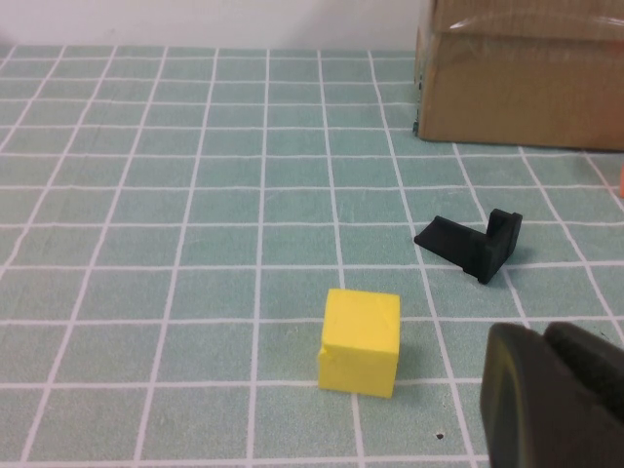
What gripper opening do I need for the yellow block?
1.3 inches
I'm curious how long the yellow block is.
1.9 inches
